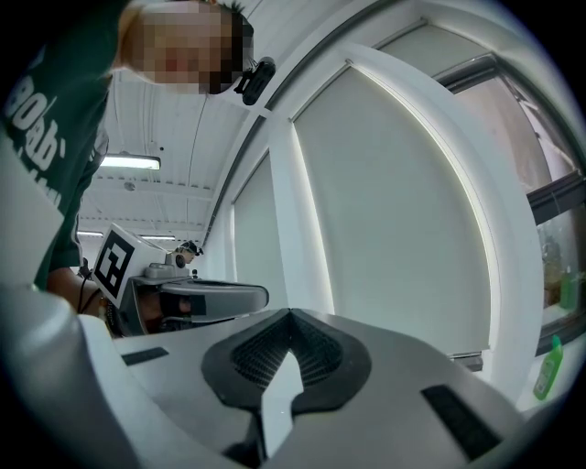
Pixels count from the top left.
| point 352,164 depth (from camera) | 0.652 metres |
| farther from lens, point 380,324 or point 328,198 | point 328,198 |
| line length point 352,164 to point 328,198 | 0.229 metres |
| point 354,119 depth | 0.613 metres |
| nearest pick (point 260,179, point 351,120) | point 351,120 |
